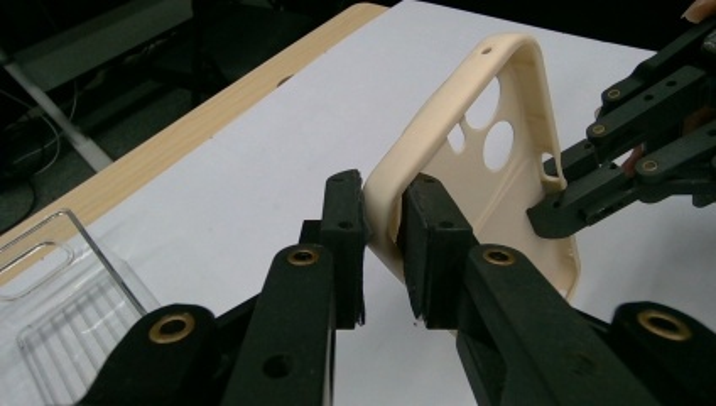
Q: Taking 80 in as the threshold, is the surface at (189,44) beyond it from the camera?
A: no
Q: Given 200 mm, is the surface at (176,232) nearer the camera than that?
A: no
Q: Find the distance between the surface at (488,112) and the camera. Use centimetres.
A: roughly 39.5 cm
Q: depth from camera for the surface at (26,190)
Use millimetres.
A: roughly 1368 mm
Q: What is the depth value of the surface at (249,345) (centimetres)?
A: roughly 5.4 cm
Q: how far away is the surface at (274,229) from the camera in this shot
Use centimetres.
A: roughly 33.3 cm
